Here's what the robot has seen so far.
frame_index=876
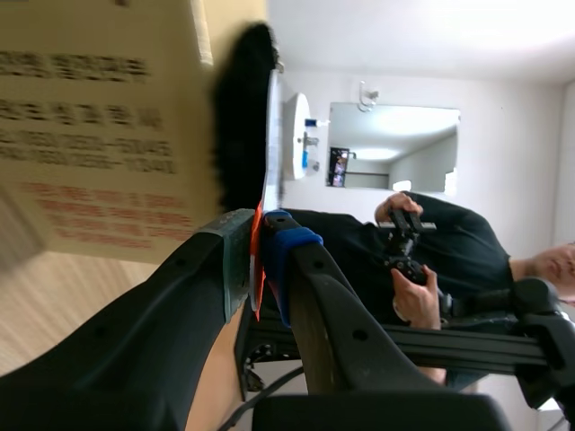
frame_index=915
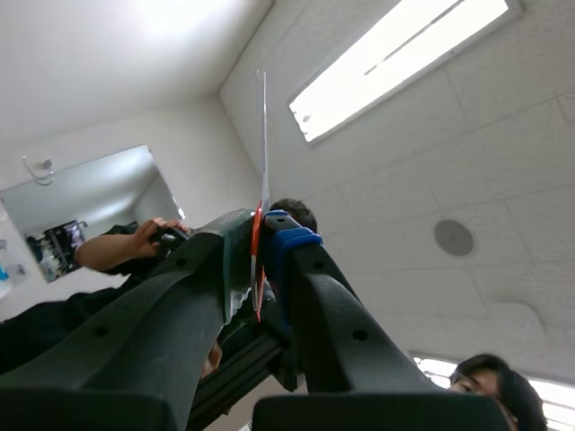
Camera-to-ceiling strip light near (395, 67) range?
1.45 meters

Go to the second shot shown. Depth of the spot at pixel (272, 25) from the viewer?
1.94 meters

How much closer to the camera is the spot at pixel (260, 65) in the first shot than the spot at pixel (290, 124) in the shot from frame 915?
2.06 meters

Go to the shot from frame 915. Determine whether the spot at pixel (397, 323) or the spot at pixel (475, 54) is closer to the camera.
the spot at pixel (475, 54)

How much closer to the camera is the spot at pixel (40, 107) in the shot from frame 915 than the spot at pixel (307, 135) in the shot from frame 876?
0.74 meters

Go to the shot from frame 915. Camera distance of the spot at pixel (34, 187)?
2.16 meters

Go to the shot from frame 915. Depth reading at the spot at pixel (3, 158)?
2.04 meters

